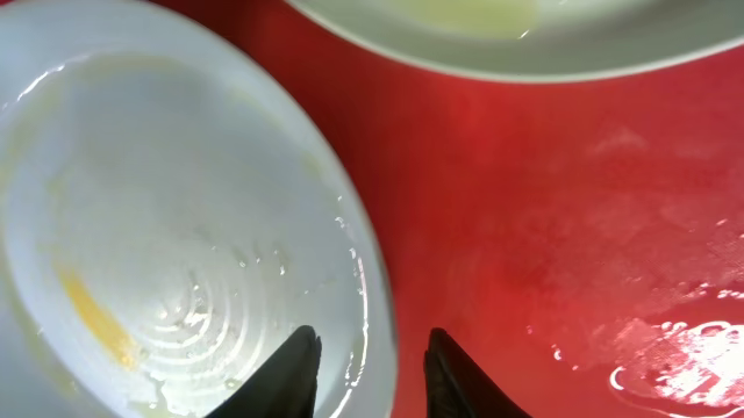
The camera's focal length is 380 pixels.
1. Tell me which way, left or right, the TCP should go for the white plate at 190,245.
left
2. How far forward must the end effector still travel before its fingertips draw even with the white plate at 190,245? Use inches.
approximately 1.4 inches
